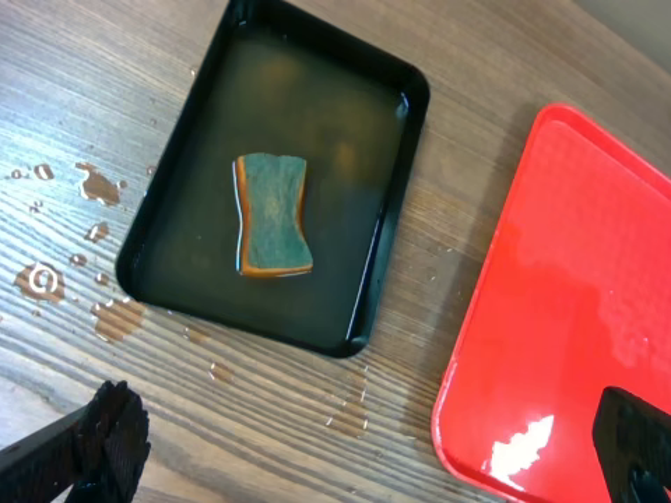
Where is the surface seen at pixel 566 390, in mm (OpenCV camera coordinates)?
(230, 138, 433)

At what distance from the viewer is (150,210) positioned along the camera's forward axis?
341mm

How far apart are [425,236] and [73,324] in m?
0.29

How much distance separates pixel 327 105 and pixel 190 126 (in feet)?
0.40

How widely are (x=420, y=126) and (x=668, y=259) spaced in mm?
354

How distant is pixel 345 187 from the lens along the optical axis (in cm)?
40.2

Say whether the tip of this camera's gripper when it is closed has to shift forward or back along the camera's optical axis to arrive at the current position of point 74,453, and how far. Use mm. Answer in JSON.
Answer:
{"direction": "back", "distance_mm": 18}

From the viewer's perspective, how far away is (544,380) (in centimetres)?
42.8

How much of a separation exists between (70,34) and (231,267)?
0.22 meters

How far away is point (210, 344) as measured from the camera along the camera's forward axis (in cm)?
35.2

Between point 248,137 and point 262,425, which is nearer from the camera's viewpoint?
point 262,425

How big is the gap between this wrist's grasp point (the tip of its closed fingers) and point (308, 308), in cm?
27.9

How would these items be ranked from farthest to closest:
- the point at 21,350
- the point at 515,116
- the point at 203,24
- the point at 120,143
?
the point at 515,116
the point at 203,24
the point at 120,143
the point at 21,350

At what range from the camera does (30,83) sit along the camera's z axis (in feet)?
1.15

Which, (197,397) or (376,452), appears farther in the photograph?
(376,452)

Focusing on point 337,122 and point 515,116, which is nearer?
point 337,122

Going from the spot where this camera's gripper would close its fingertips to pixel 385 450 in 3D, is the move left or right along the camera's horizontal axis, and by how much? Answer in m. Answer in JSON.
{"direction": "right", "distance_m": 0.035}

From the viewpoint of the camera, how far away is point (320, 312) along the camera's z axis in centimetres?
37.4

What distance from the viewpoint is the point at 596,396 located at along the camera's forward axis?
44.2cm

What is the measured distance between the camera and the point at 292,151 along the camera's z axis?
395mm

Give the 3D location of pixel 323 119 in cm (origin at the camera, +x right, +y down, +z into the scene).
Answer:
(-1.0, -11.8, 40.9)

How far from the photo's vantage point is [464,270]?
0.43 m

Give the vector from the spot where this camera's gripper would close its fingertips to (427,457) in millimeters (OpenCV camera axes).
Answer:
(73, 143, 288)

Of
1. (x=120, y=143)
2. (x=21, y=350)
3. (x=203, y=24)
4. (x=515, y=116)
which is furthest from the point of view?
(x=515, y=116)

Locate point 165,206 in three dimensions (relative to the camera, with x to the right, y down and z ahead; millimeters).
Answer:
(-128, -35, 355)

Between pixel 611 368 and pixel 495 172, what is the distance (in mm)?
240

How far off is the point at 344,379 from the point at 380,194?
0.539 feet
